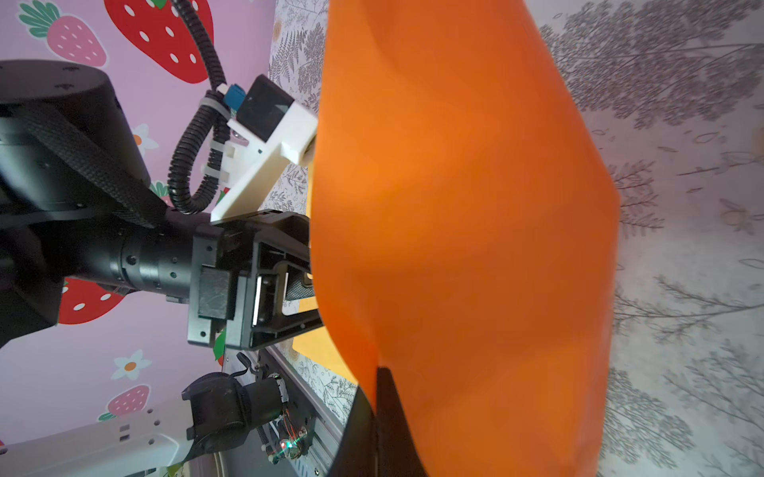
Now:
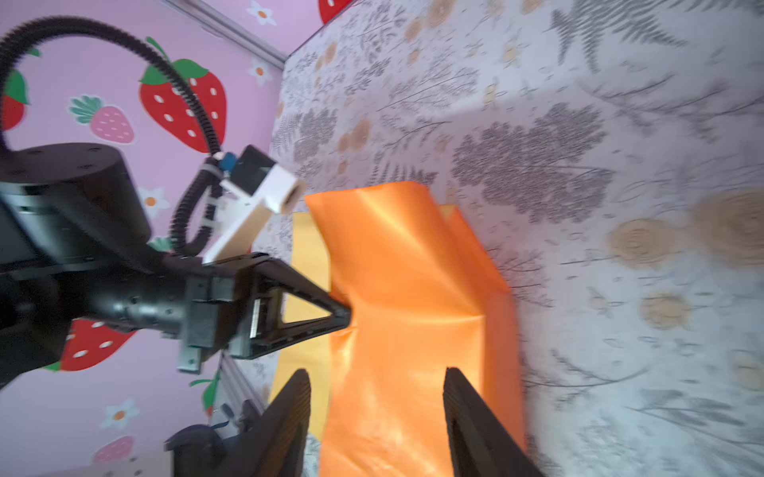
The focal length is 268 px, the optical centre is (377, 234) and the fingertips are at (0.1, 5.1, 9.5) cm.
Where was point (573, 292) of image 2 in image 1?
[697, 207]
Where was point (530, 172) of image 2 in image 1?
[640, 62]
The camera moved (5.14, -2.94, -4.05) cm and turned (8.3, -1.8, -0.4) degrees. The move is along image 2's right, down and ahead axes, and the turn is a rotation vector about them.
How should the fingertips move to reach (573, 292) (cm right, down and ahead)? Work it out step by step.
Match in image 1: (697, 207)
Lens distortion: small
Without the rotation = (697, 207) rotated by (-8.3, 1.8, 0.4) degrees = (717, 248)
Disparity in x = 717 - 573 = 144 px
Pixels from centre = 717 - 377 = 340 px
Depth = (focal length * move right - pixels from centre * move ahead) / disparity = (268 * 5.14 - 340 * (-4.05)) / 144 = (1377.52 - (-1377)) / 144 = 2754.52 / 144 = 19.1 cm
Right of the camera ≈ 14.0 cm
Down from the camera ≈ 3.9 cm
From the fingertips = (right, down, depth) - fingertips = (14.0, 3.9, 19.1) - (0.1, 5.1, 9.5) = (13.9, -1.2, 9.6) cm
Is that point where the fingertips would close? no
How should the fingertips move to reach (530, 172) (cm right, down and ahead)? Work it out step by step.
Match in image 1: (640, 62)
Lens distortion: small
Without the rotation = (640, 62) rotated by (-8.3, 1.8, 0.4) degrees = (637, 110)
Disparity in x = 637 - 530 = 107 px
Pixels from centre = 637 - 377 = 260 px
Depth = (focal length * move right - pixels from centre * move ahead) / disparity = (268 * 5.14 - 260 * (-4.05)) / 107 = (1377.52 - (-1053)) / 107 = 2430.52 / 107 = 22.7 cm
Right of the camera ≈ 13.0 cm
Down from the camera ≈ -4.9 cm
From the fingertips = (right, down, depth) - fingertips = (13.0, -4.9, 22.7) - (0.1, 5.1, 9.5) = (12.9, -10.0, 13.2) cm
Is that point where the fingertips would close? no
